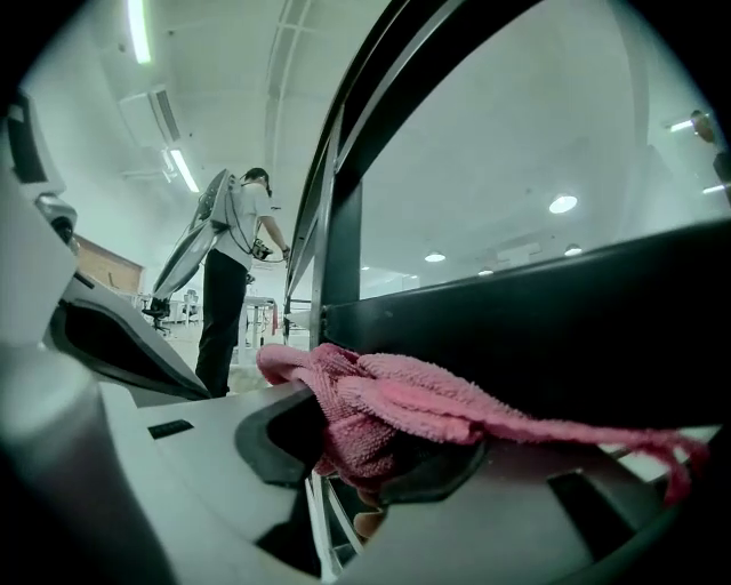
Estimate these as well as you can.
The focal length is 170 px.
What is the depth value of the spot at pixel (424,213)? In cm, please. 437.9
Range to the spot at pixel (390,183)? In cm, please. 363.3
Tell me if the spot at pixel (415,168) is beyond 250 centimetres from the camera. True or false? True
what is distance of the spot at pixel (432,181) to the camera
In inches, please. 134.2
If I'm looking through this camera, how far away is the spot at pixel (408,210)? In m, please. 4.381
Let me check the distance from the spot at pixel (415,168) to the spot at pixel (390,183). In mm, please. 676
